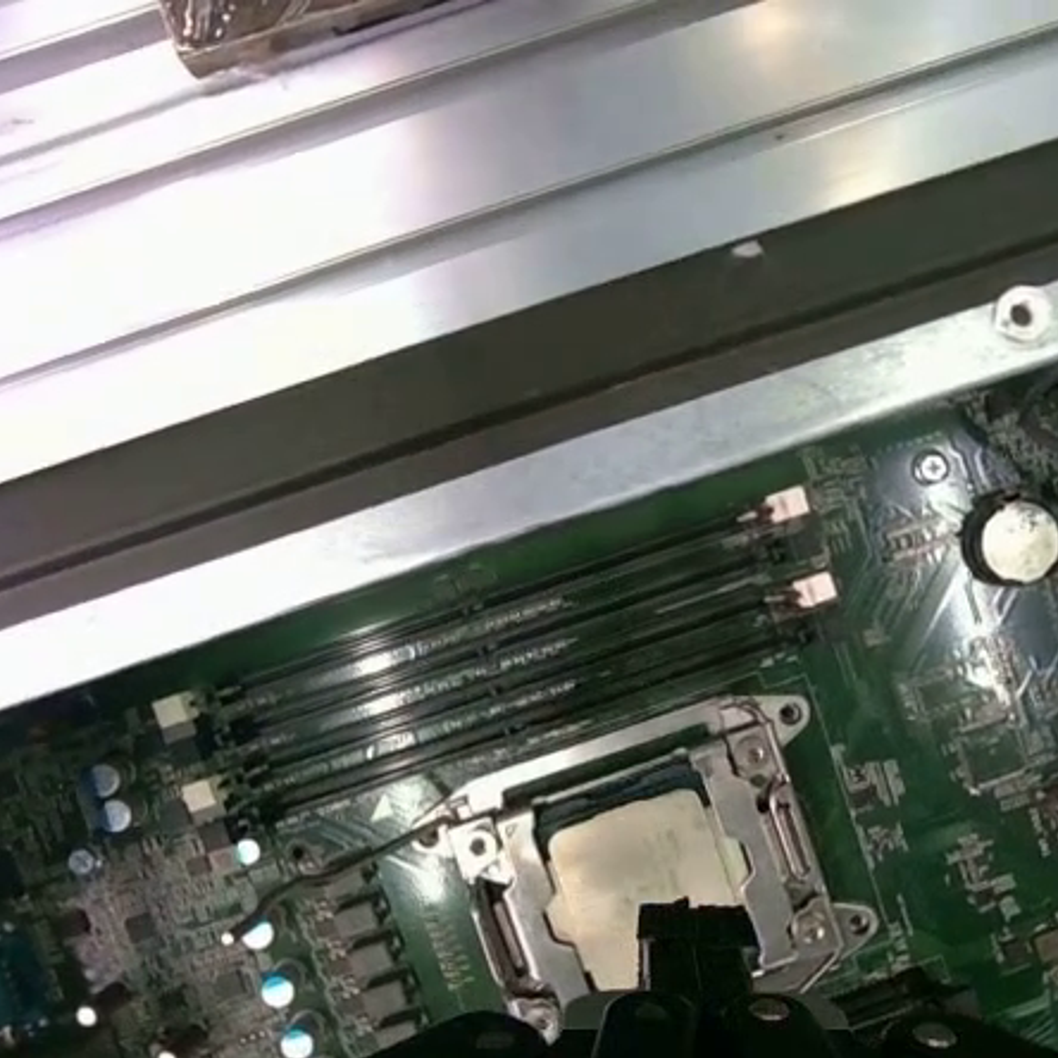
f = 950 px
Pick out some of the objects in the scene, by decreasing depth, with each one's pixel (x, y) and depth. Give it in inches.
- black memory slot: [558, 723], 9.3 in
- black cable: [351, 861], 9.3 in
- black memory slot: [368, 716], 9.2 in
- black memory slot: [382, 666], 9.2 in
- black memory slot: [713, 532], 9.2 in
- silver CPU processor: [558, 854], 9.1 in
- silver capacitor: [115, 816], 8.9 in
- silver capacitor: [103, 780], 8.9 in

